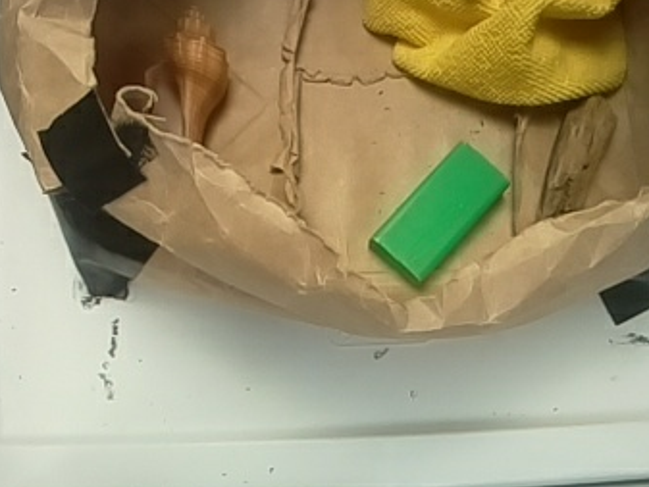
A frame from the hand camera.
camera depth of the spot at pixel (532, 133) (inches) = 11.8
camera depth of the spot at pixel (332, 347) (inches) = 11.1
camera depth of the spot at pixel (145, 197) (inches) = 7.0
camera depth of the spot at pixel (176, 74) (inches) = 11.0
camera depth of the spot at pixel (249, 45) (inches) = 12.1
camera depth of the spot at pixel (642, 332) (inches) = 11.4
